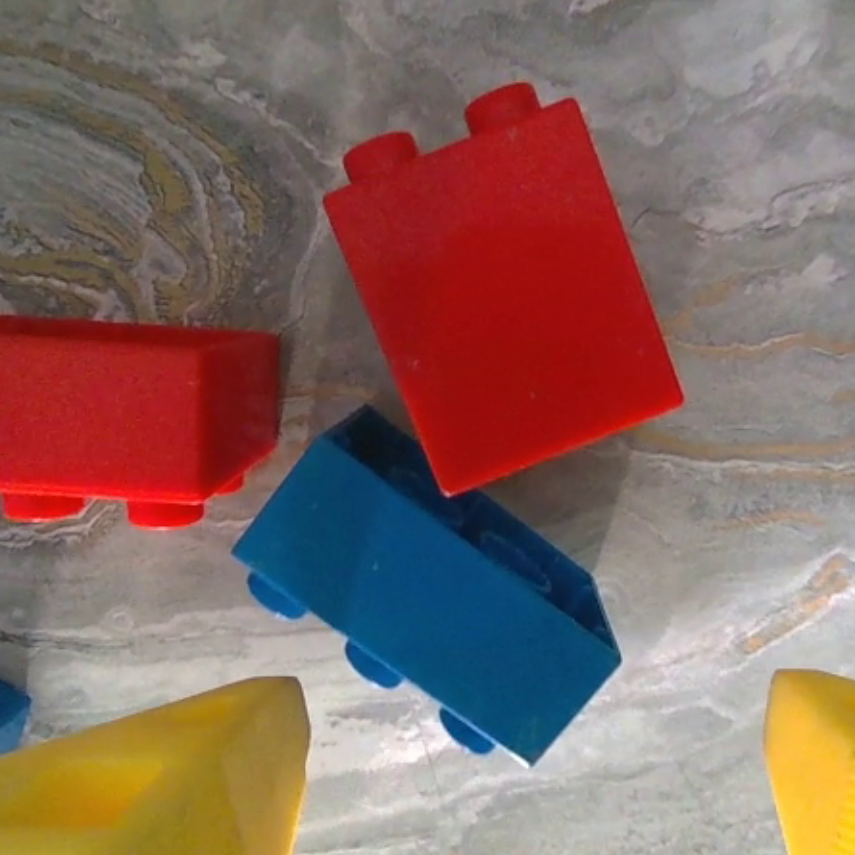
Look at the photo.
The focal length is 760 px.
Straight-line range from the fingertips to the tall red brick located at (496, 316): 1.9 inches.
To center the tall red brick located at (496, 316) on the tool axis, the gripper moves 0.2 inches left and 1.8 inches up.
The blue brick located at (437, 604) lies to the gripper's left.
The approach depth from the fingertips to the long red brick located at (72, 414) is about 0.5 inches.
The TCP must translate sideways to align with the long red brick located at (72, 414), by 2.2 inches left.
